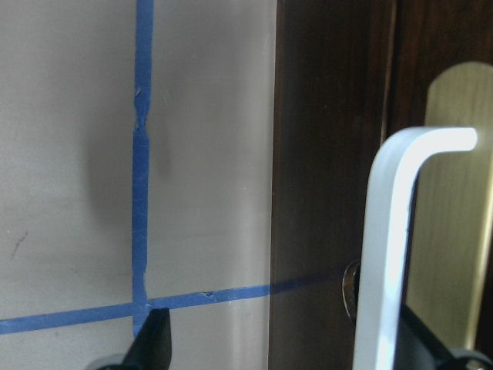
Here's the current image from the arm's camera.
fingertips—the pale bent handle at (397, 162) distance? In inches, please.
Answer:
About 3.5 in.
